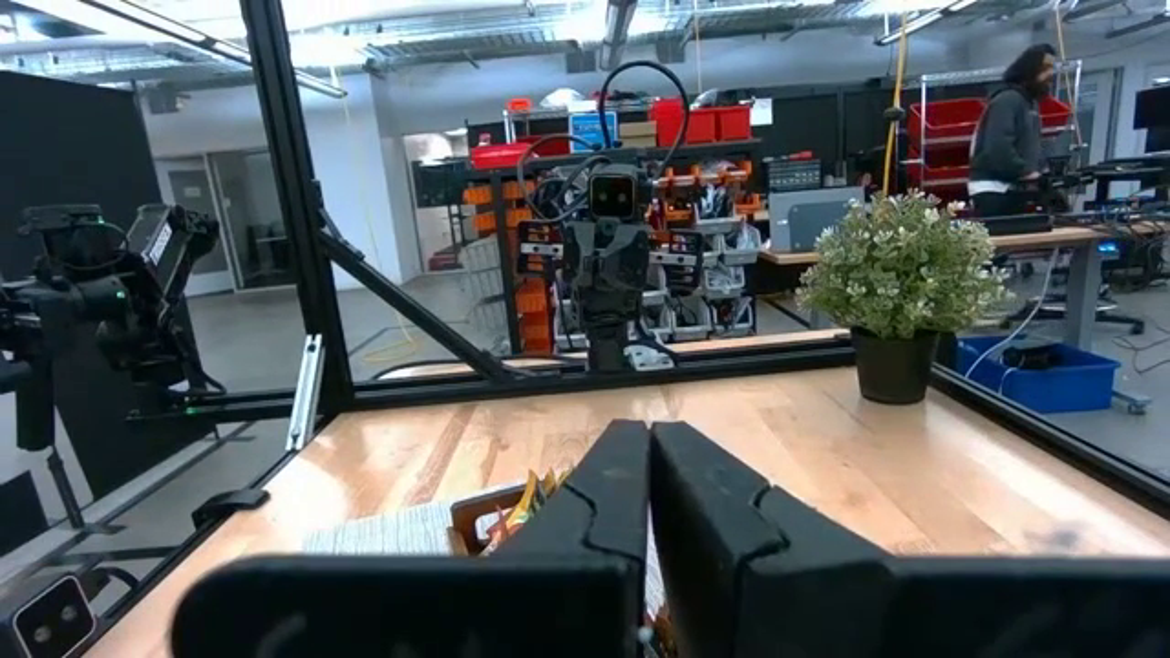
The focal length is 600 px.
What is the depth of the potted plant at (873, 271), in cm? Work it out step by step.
Actual size ≈ 15.4 cm
Endpoints: (825, 231), (948, 332)
Size in the image = √((948 − 825)² + (332 − 231)²) = 159 px
Distance from the camera = focal length × actual size ÷ size in the image = 600 × 15.4 ÷ 159 = 58.1 cm
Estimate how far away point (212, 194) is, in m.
4.762
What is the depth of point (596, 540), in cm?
6.1
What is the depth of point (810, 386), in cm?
70.8
